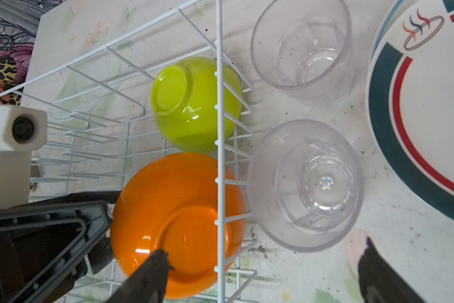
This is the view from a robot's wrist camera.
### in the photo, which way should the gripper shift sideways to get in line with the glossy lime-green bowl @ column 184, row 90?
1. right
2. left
2

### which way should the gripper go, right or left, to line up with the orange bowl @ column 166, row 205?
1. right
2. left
2

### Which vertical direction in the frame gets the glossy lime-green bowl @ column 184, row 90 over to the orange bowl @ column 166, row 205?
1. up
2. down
2

